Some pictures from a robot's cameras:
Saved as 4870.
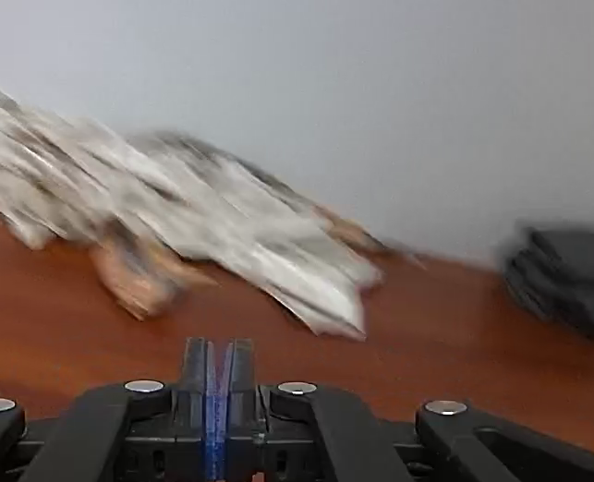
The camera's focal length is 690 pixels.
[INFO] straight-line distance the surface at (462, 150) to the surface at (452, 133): 4.0cm
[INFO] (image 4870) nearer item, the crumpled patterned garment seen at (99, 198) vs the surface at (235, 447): The surface at (235, 447)
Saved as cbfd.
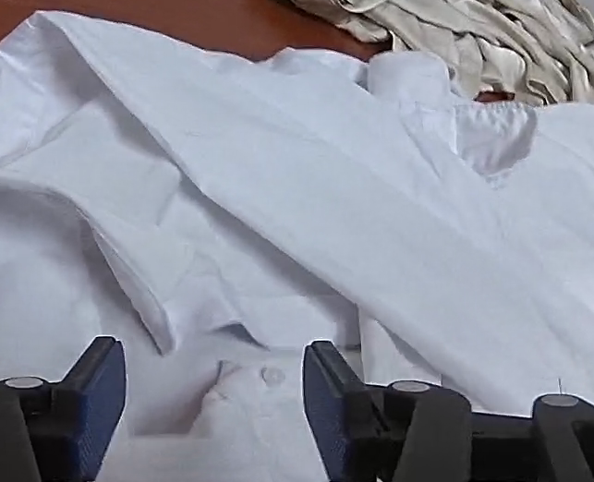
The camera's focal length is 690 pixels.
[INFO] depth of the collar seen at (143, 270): 29.1cm
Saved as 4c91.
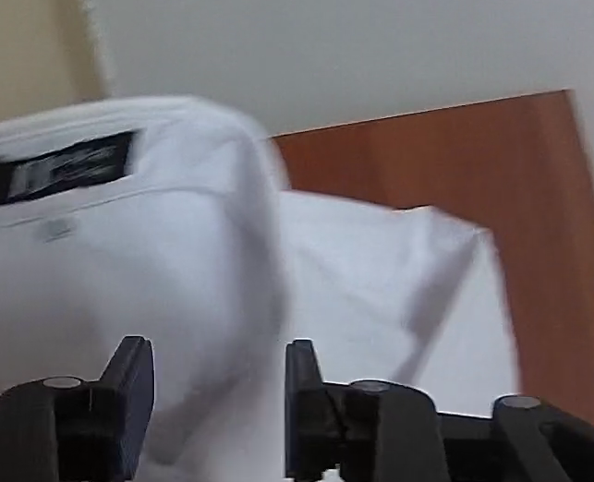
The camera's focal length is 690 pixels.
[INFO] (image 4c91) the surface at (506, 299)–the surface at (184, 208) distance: 28.1cm
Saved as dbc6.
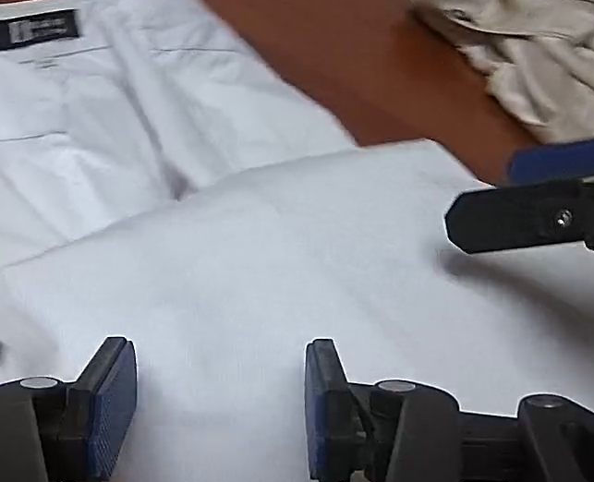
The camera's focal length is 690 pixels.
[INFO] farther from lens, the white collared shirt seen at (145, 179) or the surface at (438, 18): The surface at (438, 18)
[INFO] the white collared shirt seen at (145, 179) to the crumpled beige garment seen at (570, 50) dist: 42.6cm
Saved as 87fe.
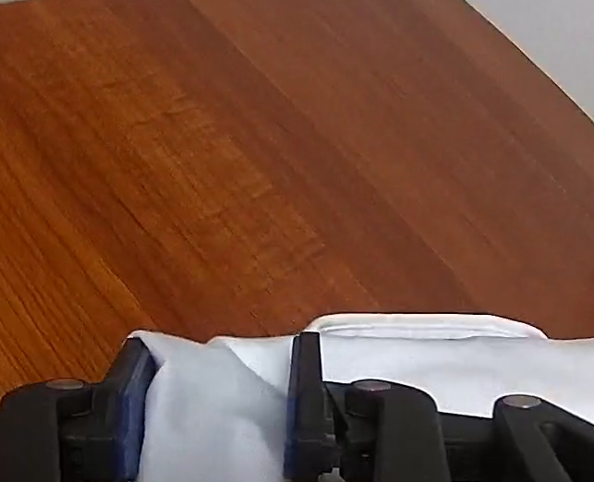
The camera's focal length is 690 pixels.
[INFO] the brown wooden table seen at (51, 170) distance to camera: 28.0cm
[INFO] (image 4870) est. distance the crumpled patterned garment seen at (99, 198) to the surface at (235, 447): 82.5cm
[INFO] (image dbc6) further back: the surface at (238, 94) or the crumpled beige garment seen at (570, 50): The crumpled beige garment seen at (570, 50)
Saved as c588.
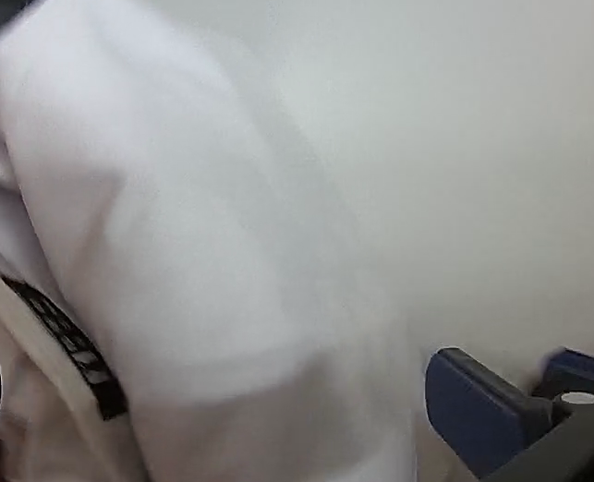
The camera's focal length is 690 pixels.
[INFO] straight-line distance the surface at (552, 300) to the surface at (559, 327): 1.3cm
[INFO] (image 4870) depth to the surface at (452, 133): 123.3cm
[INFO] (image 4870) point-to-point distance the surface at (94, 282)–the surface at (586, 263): 83.0cm
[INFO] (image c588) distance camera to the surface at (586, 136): 28.9cm
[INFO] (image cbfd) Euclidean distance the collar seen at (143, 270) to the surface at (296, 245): 9.8cm
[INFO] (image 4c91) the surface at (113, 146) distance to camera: 22.9cm
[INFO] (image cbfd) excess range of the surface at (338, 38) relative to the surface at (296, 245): 28.0cm
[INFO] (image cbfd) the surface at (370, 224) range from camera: 39.6cm
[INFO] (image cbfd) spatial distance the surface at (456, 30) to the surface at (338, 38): 15.1cm
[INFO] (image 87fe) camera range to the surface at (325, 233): 33.9cm
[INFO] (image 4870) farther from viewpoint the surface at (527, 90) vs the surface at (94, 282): The surface at (527, 90)
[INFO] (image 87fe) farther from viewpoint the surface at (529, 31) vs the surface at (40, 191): The surface at (529, 31)
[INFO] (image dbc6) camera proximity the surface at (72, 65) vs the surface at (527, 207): The surface at (527, 207)
